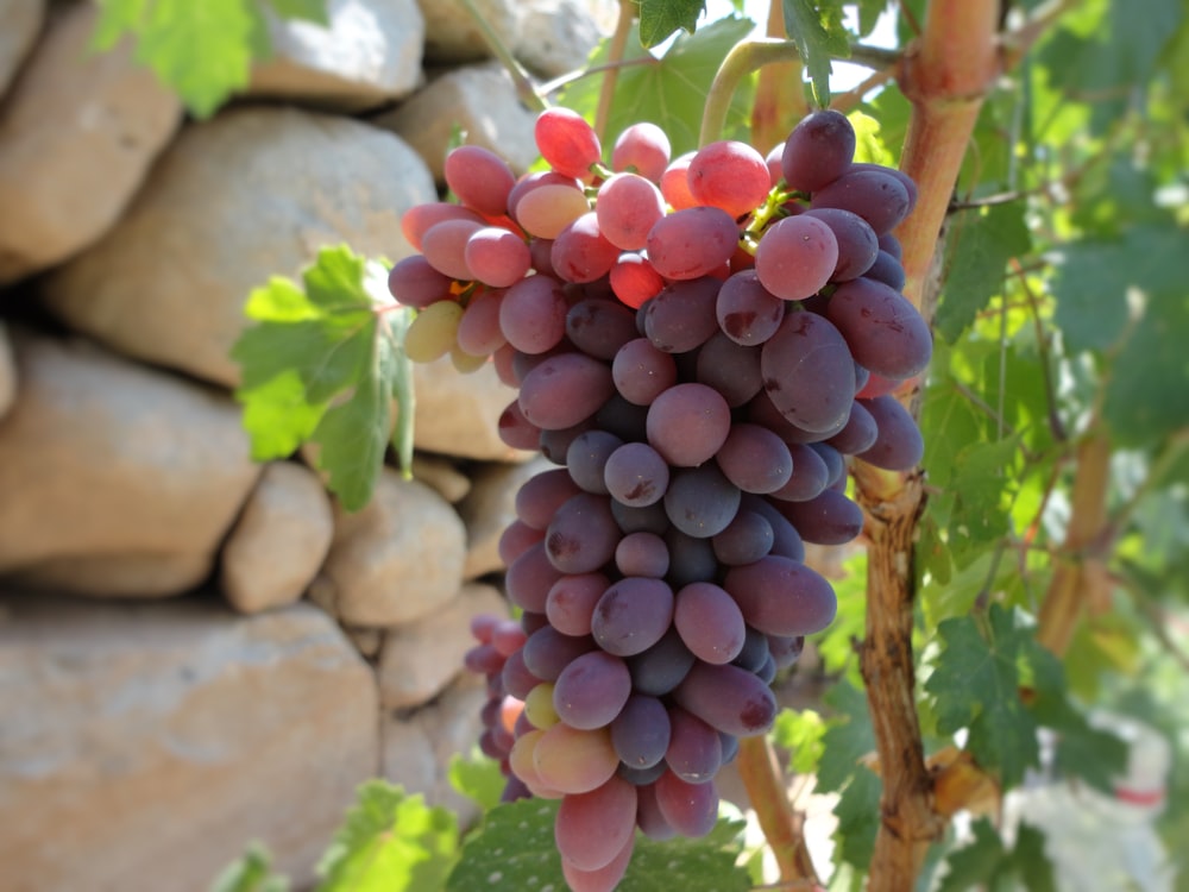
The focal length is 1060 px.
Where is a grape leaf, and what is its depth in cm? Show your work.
Position in the image: (326, 370)
Endpoints: (319, 253), (347, 508)
Size in the image = √((347 - 319)² + (508 - 253)²) = 257 px
Real size ≈ 7.0 cm
Distance = focal length · real size / size in the image = 1060 · 7.0 / 257 = 28.9 cm
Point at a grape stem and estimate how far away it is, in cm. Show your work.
Position in the image: (736, 75)
Endpoints: (698, 144), (773, 38)
Size in the image = √((773 - 698)² + (144 - 38)²) = 130 px
Real size ≈ 2.8 cm
Distance = focal length · real size / size in the image = 1060 · 2.8 / 130 = 22.8 cm
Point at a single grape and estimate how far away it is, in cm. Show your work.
Position in the image: (809, 374)
Endpoints: (790, 314), (830, 433)
Size in the image = √((830 - 790)² + (433 - 314)²) = 126 px
Real size ≈ 2.2 cm
Distance = focal length · real size / size in the image = 1060 · 2.2 / 126 = 18.5 cm
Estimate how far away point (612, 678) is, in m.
0.194
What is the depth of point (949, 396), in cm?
36.7
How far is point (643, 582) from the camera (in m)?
0.196
